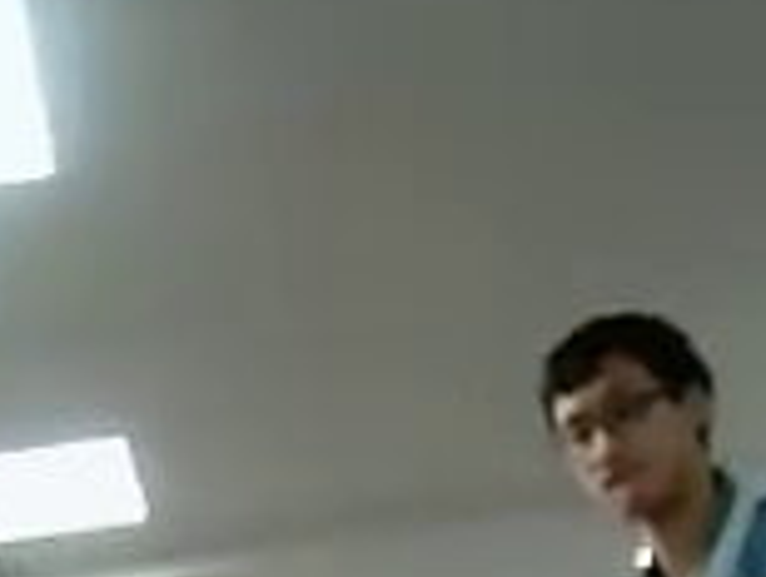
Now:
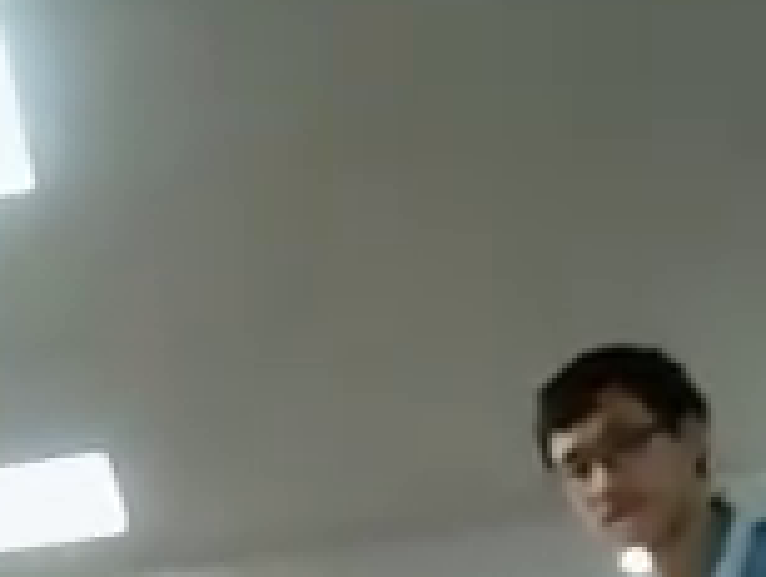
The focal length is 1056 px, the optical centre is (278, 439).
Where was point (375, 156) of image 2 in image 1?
[390, 145]
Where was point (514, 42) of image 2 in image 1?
[526, 32]
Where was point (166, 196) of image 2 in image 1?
[184, 182]
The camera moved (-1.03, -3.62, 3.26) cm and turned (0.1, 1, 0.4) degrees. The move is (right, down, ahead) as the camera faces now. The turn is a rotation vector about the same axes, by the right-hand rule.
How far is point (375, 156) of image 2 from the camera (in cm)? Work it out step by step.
Same point in image 1: (390, 145)
Lens distortion: too large to triangulate
Estimated depth ≈ 234.2 cm
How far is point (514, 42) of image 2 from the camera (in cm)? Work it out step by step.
Same point in image 1: (526, 32)
Lens distortion: too large to triangulate
Estimated depth ≈ 208.4 cm
